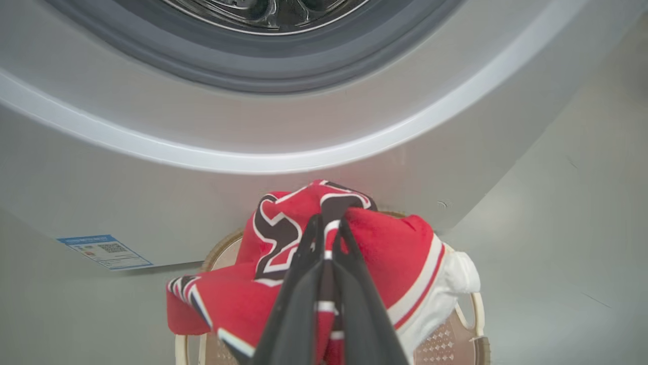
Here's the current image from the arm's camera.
How much distance separates the camera from the spot at pixel x=97, y=104?
[A] 11.9 in
[B] 6.2 in
-> [B]
how about the spot at pixel x=562, y=81, is it farther than 4.5 in from the camera
[A] Yes
[B] No
-> [A]
Can you estimate how far the spot at pixel x=548, y=52 is from the spot at pixel x=97, y=104?
[A] 24.5 in
[B] 6.4 in
[C] 48.0 in
[D] 12.5 in
-> [D]
Can you tell how far the spot at pixel x=342, y=25 is from the camera?
[A] 6.1 in
[B] 3.8 in
[C] 9.9 in
[D] 2.3 in
-> [A]
Find the depth of the spot at pixel x=548, y=52.
[A] 6.7 in
[B] 4.0 in
-> [A]
i need the depth for the spot at pixel x=483, y=41
[A] 6.7 in
[B] 3.4 in
-> [A]
